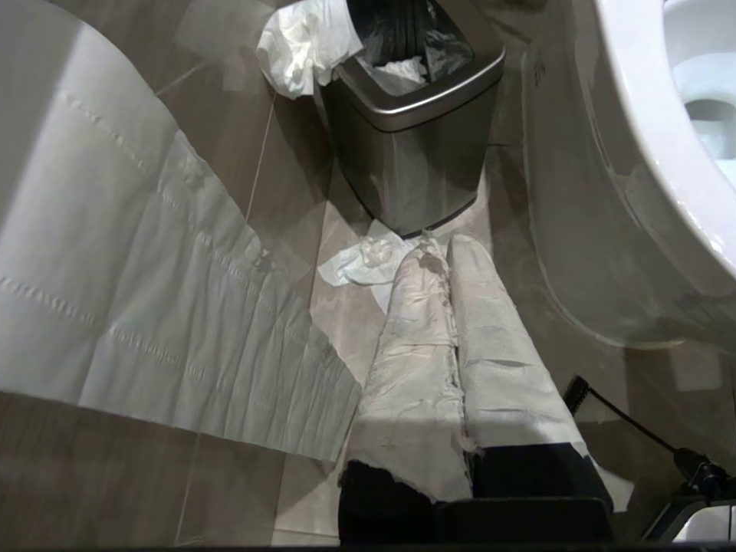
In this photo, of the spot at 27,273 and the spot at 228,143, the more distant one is the spot at 228,143.
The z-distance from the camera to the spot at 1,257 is 12.5 cm.
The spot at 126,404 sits 17.2 cm from the camera.
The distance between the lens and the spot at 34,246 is 13.3 cm.
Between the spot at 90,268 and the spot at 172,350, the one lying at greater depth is the spot at 172,350.
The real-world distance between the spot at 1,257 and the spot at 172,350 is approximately 8.3 cm.
